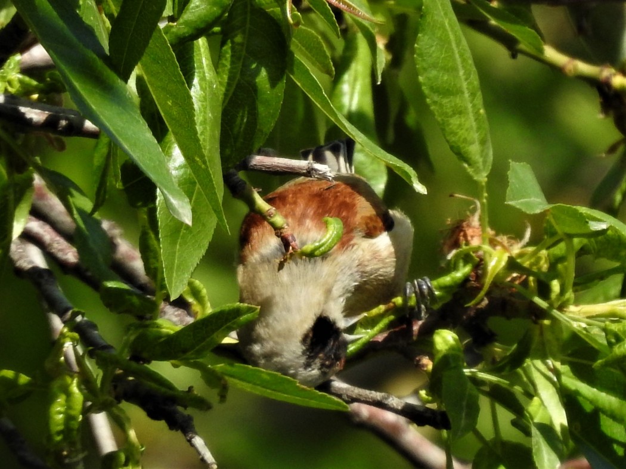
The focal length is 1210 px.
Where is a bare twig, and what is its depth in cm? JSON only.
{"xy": [386, 404], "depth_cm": 33.4}
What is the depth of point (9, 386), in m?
0.31
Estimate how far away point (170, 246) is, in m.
0.28
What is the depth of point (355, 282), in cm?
45.2
